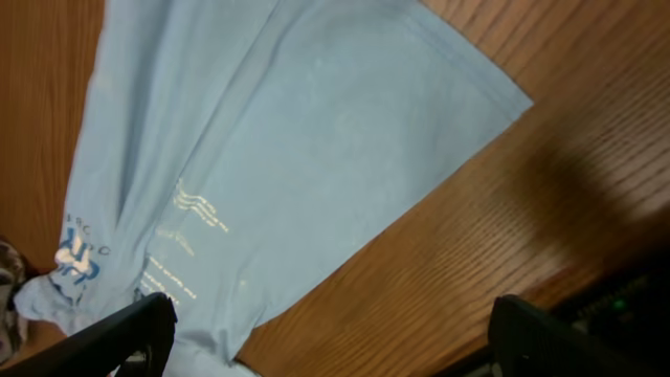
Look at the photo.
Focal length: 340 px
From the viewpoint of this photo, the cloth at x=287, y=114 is 26.8 centimeters away.
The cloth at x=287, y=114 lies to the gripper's left.
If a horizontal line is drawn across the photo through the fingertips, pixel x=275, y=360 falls below it.
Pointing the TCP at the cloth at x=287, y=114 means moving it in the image up.
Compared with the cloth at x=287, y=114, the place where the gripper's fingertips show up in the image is lower.
